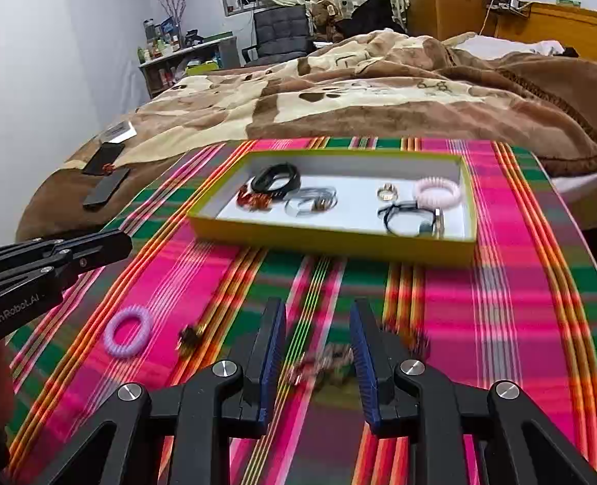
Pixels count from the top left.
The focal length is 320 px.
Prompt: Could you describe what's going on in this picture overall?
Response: A pair of black gripper jaws reaches over a table covered with a bright plaid cloth, where a shallow box holds bands and other small accessories. A few more small items lie loose on the cloth. Behind the table is a bed with a patterned brown and cream blanket, with a desk and a chair further back.

Prompt: Which sits closer to the camera, point (206,33) or the yellow-green tray located at (333,239), in this frame? Answer in a sentence.
Response: Out of point (206,33) and the yellow-green tray located at (333,239), closest to the camera is the yellow-green tray located at (333,239).

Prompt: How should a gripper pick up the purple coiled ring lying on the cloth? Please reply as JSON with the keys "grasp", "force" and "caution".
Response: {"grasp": "pinch one side of the ring, with one jaw inside the loop and one outside", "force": "gentle", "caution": "avoid catching the tablecloth between the jaws"}

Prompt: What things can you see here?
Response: I can see black gripper jaws, a plaid tablecloth, a shallow box of bands and small accessories, a purple coiled ring, a bed with a blanket, a chair and a desk.

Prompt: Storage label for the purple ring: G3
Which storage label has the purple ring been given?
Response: The purple ring's storage label is G3.

